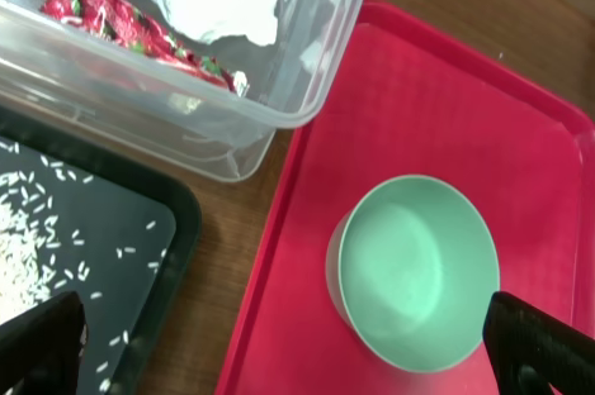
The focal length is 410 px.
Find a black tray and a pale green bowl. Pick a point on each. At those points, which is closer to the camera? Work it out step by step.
Black tray: pixel (108, 205), depth ≈ 24.8 cm
Pale green bowl: pixel (412, 267), depth ≈ 30.5 cm
Compare the depths: 24.8 < 30.5
Answer: black tray
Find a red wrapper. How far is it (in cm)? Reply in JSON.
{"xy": [83, 4], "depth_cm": 24.9}
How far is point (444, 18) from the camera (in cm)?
37.9
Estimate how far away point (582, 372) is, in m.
0.065
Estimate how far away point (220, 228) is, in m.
0.270
